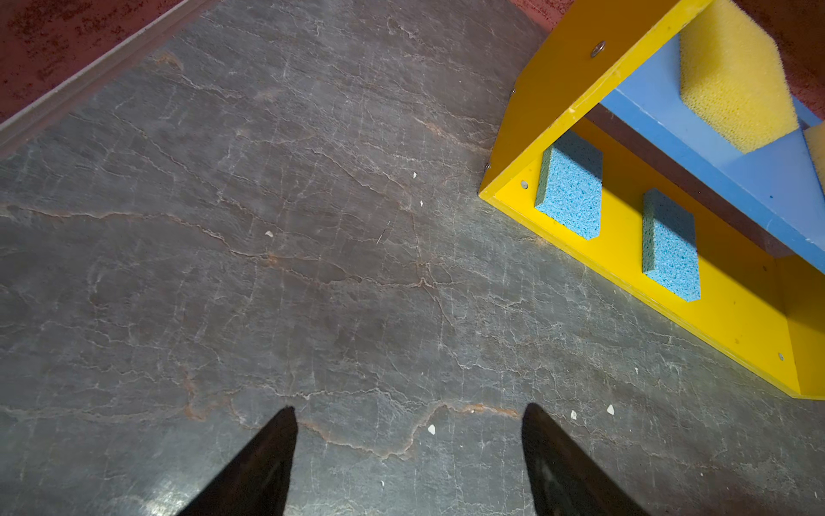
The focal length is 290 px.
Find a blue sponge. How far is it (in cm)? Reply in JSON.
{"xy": [668, 226], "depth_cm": 36.4}
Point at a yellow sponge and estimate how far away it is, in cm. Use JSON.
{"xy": [734, 87], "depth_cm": 19.1}
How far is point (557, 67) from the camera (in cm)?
26.4
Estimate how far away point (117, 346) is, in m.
0.178
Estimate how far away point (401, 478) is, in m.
0.208
